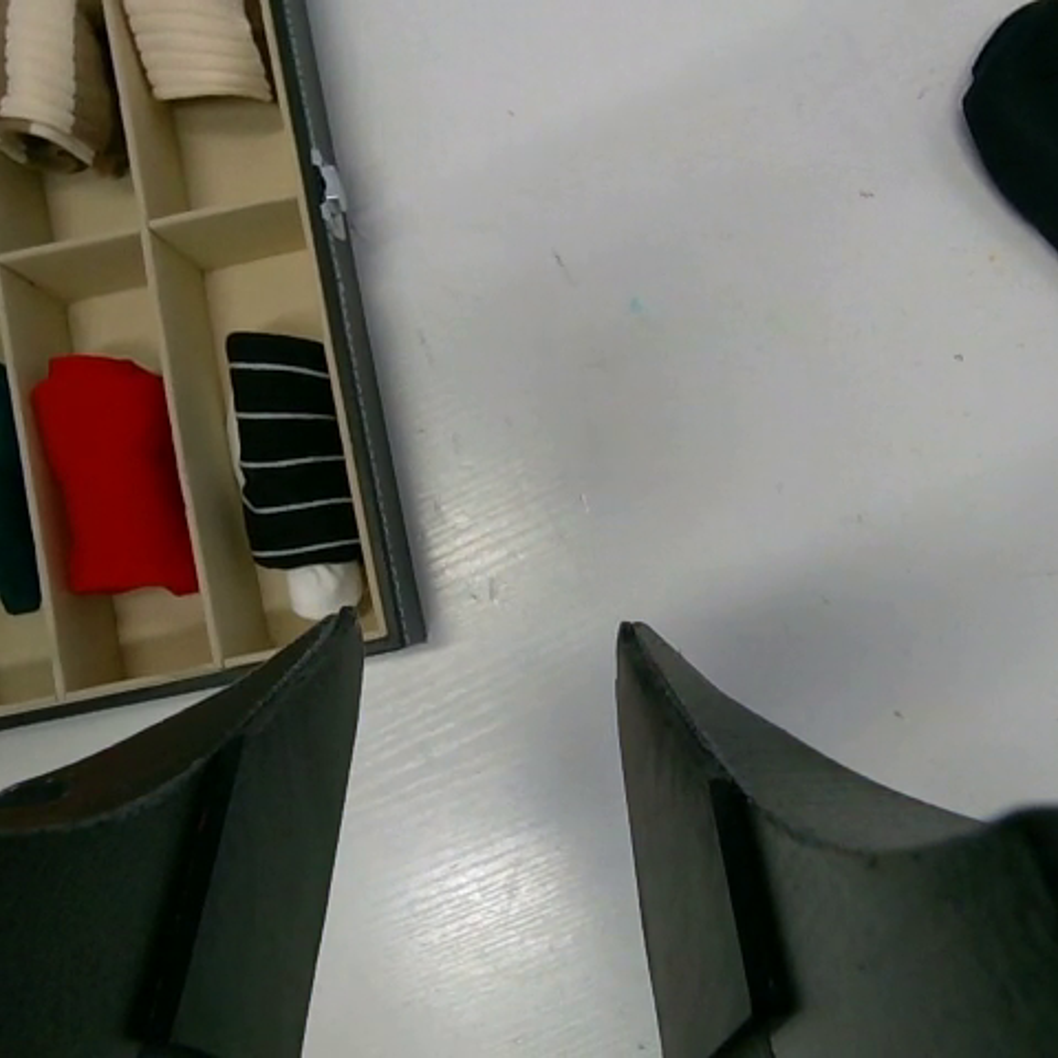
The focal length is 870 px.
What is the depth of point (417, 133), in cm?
35.9
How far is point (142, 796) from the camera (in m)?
0.072
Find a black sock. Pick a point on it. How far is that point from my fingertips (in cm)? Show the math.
Where the fingertips would meet: at (486, 637), depth ≈ 14.9 cm
Black sock: at (300, 523), depth ≈ 30.8 cm
Forward = object depth - fingertip depth = 30.8 - 14.9 = 15.9 cm
Right of the fingertips ≈ -7.3 cm
Down from the fingertips ≈ -2.2 cm
Distance = √(forward² + right² + down²) = √(15.9² + (-7.3)² + (-2.2)²) = 17.6 cm
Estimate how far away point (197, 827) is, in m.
0.076
